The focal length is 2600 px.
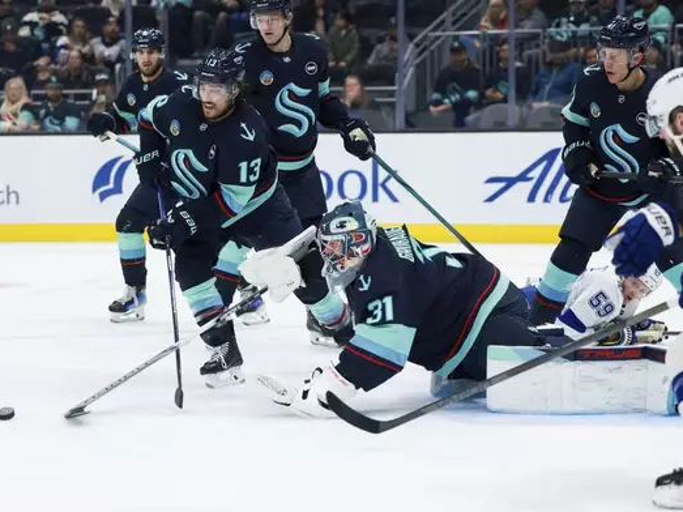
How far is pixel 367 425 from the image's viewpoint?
6.70 meters

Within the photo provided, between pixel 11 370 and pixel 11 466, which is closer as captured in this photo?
pixel 11 466

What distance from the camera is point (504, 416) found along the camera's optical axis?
7754 mm

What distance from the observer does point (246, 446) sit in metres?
7.16

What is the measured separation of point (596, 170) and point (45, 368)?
2186mm

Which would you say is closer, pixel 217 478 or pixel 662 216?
pixel 662 216

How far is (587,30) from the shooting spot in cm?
1714

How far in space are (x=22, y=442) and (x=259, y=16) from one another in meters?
3.34

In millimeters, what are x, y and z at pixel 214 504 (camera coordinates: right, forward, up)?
(-290, 5961, -570)

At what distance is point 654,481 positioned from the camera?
621cm

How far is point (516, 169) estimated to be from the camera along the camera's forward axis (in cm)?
1691

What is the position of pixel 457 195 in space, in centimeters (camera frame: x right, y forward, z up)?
(76, 1706, 40)

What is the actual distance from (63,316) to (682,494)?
6929 millimetres

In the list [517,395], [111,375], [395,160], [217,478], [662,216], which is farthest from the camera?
[395,160]

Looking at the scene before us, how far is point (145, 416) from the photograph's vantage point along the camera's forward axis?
7981mm

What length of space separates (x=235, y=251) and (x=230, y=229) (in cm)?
117

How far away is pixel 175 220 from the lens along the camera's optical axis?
8.54 m

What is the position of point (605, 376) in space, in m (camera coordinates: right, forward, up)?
(0.78, 7.68, -0.36)

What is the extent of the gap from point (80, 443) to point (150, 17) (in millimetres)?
11609

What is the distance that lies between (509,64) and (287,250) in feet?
31.9

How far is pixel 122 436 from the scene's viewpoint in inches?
291

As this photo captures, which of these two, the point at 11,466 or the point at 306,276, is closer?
the point at 11,466

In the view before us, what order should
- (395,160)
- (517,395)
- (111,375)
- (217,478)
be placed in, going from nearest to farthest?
(217,478) → (517,395) → (111,375) → (395,160)
